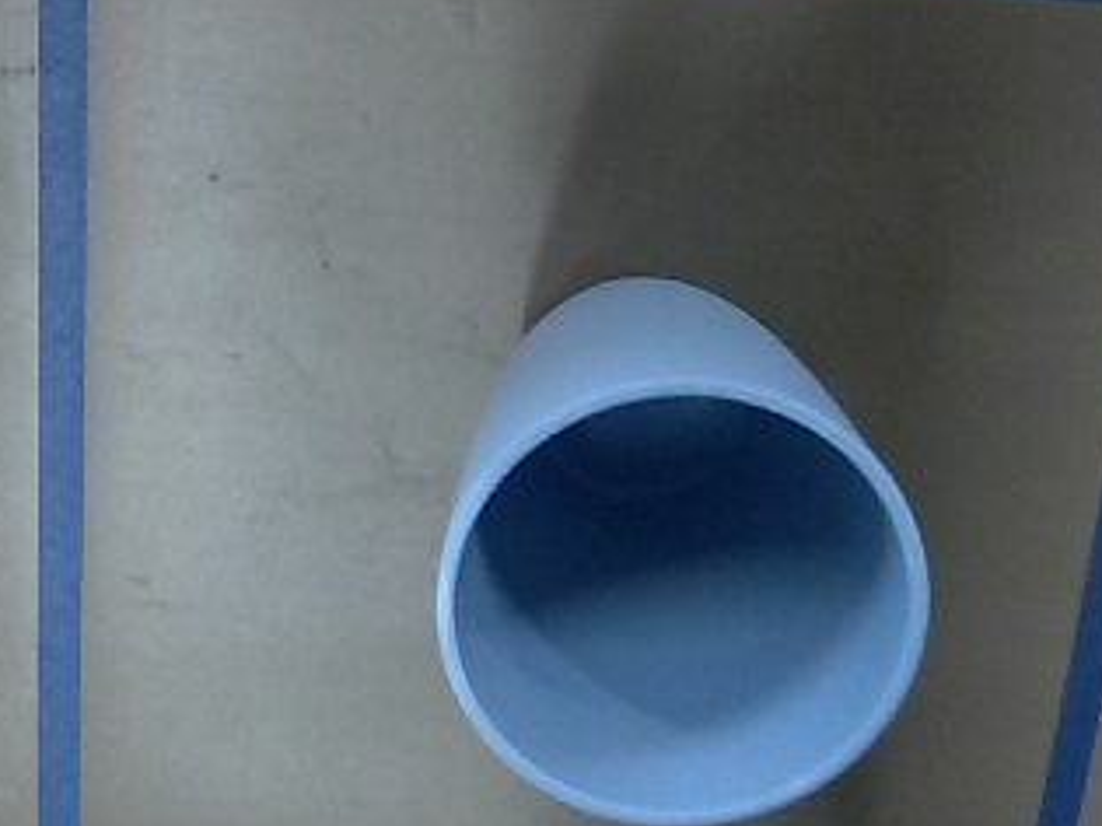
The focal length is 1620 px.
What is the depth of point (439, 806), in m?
0.388
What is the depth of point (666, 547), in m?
0.348
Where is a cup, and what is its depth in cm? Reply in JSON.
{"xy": [687, 589], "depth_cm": 33.4}
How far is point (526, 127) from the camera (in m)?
0.339
